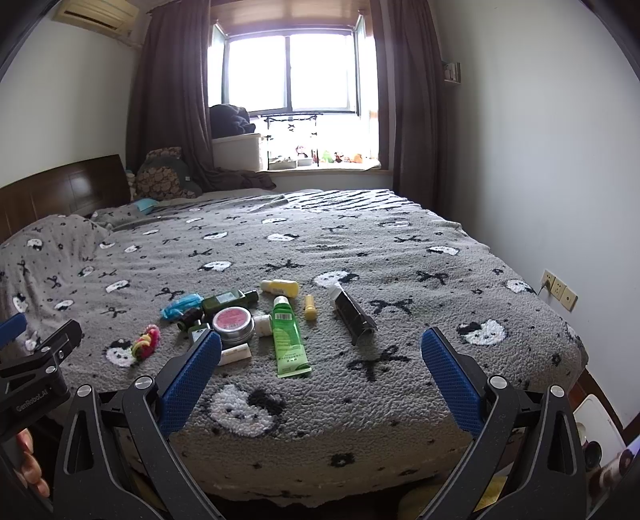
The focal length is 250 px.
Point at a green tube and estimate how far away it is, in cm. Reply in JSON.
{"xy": [287, 336], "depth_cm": 36.3}
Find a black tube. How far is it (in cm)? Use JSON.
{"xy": [354, 314], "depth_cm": 36.6}
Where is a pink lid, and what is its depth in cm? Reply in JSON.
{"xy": [233, 322], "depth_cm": 36.9}
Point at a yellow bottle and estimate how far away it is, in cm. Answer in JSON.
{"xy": [279, 287], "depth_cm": 46.8}
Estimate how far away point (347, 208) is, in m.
1.099
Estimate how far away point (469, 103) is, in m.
1.262
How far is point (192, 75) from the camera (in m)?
1.244
